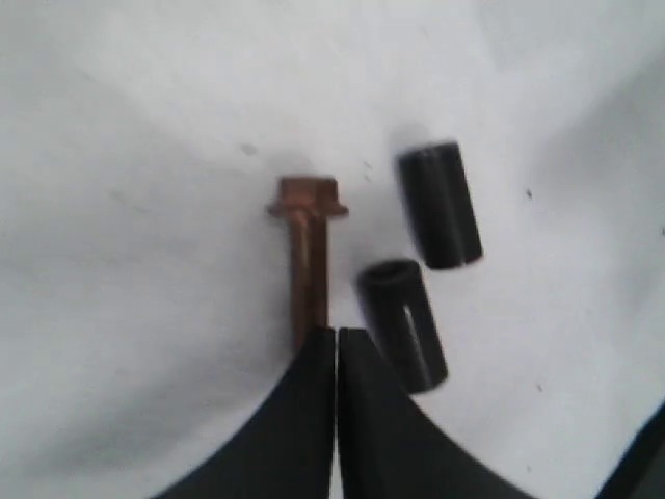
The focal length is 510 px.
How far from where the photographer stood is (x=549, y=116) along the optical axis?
7.04 inches

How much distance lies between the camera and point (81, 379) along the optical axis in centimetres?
10.6

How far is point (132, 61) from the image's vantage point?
10.7 centimetres

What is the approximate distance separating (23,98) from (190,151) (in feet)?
0.106

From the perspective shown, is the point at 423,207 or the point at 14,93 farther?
the point at 423,207

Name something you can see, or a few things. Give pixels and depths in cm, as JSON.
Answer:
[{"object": "bolt", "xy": [308, 260], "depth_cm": 12.6}, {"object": "slit sleeve", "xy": [402, 323], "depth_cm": 13.5}, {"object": "plain sleeve", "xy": [440, 205], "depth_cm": 14.3}]

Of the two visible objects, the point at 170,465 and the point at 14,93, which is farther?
the point at 170,465

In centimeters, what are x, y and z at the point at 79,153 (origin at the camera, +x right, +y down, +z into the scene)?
(-5.0, -1.5, 10.3)

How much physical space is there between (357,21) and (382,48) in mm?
10

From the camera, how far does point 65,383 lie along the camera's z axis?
105 mm

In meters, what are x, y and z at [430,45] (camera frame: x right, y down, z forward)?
(0.028, -0.052, 0.148)

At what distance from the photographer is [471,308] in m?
0.166

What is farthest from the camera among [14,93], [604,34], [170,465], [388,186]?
[604,34]

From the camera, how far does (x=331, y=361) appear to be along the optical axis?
98 mm

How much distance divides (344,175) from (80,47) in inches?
2.62

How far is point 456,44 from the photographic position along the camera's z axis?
0.154 meters

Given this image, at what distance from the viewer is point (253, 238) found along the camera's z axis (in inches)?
4.88

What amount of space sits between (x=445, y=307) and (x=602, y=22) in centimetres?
12.3
